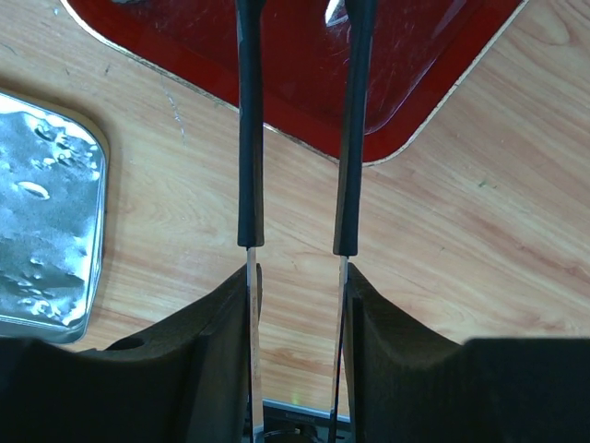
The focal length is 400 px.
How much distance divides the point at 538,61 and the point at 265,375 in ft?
1.020

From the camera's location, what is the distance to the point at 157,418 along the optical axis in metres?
0.057

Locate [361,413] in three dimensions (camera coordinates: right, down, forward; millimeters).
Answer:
(15, 42, 85)

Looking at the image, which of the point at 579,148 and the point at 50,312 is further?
the point at 50,312

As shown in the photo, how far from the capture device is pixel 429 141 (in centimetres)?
21.8

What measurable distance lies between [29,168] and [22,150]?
0.035 ft

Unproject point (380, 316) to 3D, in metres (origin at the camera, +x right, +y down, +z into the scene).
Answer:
(0.020, 0.022, 0.091)

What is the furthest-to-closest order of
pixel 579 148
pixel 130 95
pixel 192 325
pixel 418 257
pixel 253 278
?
1. pixel 418 257
2. pixel 579 148
3. pixel 130 95
4. pixel 253 278
5. pixel 192 325

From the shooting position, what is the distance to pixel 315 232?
25.6 cm

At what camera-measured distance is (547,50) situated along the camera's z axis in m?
0.188

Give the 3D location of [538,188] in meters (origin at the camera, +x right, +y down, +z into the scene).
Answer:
(0.153, -0.021, 0.240)

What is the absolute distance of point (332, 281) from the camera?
28.4cm

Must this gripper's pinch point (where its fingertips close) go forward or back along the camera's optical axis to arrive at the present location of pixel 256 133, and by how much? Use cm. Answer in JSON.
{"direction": "back", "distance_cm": 2.8}

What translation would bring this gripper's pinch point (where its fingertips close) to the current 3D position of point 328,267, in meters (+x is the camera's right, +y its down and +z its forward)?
(0.022, 0.013, 0.126)

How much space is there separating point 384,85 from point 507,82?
0.065 m

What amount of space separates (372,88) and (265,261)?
13.3 centimetres

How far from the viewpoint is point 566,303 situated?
312 mm

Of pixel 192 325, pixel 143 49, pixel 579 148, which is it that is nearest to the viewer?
pixel 192 325

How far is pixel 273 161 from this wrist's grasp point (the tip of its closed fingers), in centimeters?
9.1

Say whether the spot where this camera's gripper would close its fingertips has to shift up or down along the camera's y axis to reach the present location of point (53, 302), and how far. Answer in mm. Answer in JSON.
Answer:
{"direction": "down", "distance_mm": 37}

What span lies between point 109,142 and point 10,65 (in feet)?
0.169

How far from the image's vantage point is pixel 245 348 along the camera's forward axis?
0.115 m

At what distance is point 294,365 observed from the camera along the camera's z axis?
34.9 cm

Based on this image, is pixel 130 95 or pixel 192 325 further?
pixel 130 95

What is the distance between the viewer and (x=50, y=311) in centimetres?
28.8

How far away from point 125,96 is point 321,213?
0.408 ft

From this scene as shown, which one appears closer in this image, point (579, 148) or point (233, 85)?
point (233, 85)
